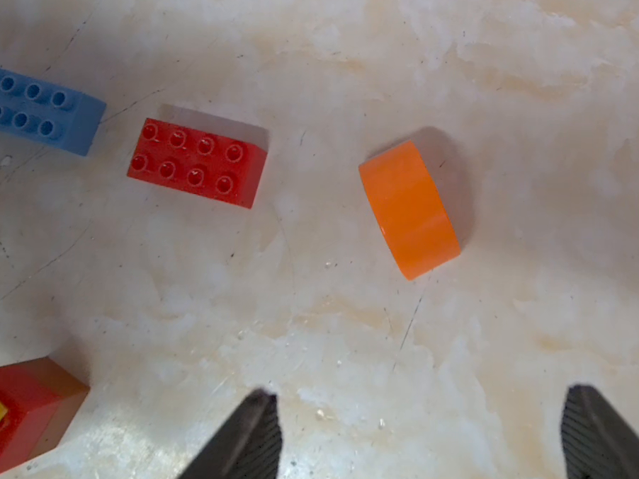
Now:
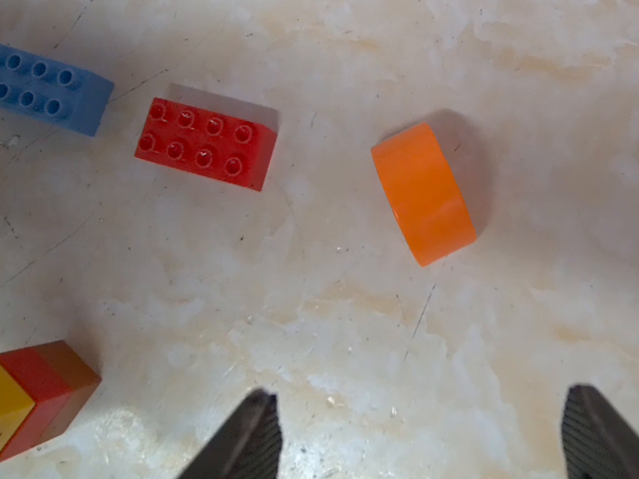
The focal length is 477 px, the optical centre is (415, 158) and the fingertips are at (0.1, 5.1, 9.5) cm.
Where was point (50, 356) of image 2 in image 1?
[37, 371]
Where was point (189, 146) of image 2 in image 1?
[180, 165]
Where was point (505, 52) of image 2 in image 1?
[487, 72]
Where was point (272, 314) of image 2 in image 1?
[262, 329]
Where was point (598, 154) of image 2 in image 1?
[576, 169]
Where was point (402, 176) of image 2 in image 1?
[388, 193]
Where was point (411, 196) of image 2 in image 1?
[397, 212]
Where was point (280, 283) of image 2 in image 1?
[270, 298]
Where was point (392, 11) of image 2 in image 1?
[378, 33]
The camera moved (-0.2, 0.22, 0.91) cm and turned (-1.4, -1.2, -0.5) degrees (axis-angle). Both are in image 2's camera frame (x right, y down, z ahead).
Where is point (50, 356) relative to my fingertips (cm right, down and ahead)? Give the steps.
Match in image 1: (37, 371)
Lens distortion: small
With the camera's turn undone = (37, 371) rotated by (1.4, 1.2, 0.5) degrees = (55, 351)
Shift in x = 55 - 50 = 5 px, too small to triangulate
Depth ≈ 23.7 cm
Right of the camera ≈ -18.2 cm
Down from the camera ≈ 9.2 cm
Offset = (right, down, depth) - fingertips = (-18.2, 9.2, 23.7) - (0.1, 5.1, 9.5) = (-18.3, 4.1, 14.2) cm
Would the fingertips close on that exact spot? no
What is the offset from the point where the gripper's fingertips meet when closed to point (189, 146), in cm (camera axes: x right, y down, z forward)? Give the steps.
Match in image 1: (180, 165)
Lens distortion: small
With the camera's turn undone = (180, 165) rotated by (1.4, 1.2, 0.5) degrees = (192, 151)
Shift in y = 151 - 146 = 5 px, too small to triangulate
Depth ≈ 25.1 cm
Right of the camera = (x - centre x) · depth / focal length = (189 - 415) · 25.1 / 477 = -11.9 cm
Down from the camera = (y - centre y) · depth / focal length = (146 - 158) · 25.1 / 477 = -0.6 cm
Offset = (right, down, depth) - fingertips = (-11.9, -0.6, 25.1) - (0.1, 5.1, 9.5) = (-12.0, -5.7, 15.6) cm
Would the fingertips close on that exact spot? no
